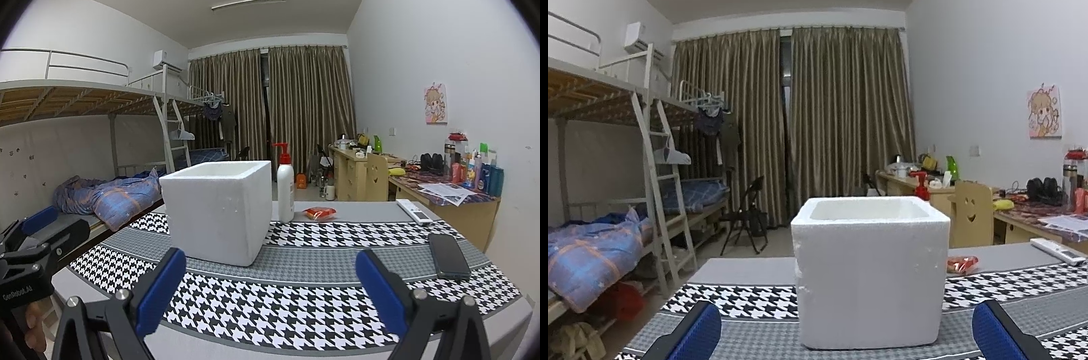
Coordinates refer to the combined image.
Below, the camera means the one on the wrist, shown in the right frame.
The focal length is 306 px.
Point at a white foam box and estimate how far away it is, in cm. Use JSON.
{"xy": [871, 275], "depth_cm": 32.6}
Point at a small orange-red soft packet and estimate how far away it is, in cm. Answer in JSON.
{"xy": [961, 263], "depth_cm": 56.1}
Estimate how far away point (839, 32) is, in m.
3.670
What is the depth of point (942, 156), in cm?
310.5
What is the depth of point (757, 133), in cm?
381.0
